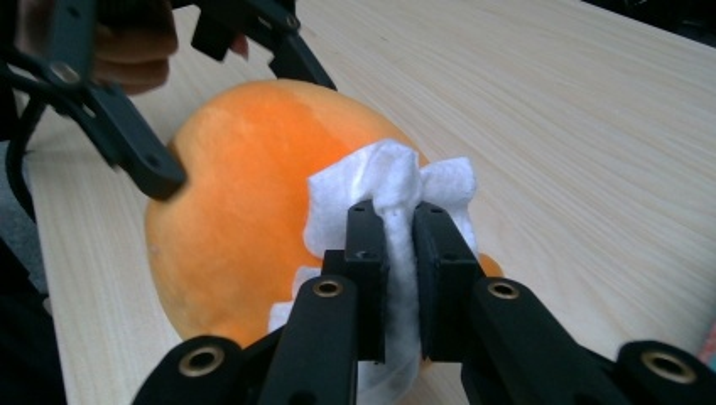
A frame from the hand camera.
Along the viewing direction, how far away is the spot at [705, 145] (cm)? roughly 28.1 cm
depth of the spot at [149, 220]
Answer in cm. roughly 13.8 cm
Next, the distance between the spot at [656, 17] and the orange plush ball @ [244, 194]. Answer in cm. roughly 181.3 cm
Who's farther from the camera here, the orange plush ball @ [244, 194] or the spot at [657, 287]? the spot at [657, 287]
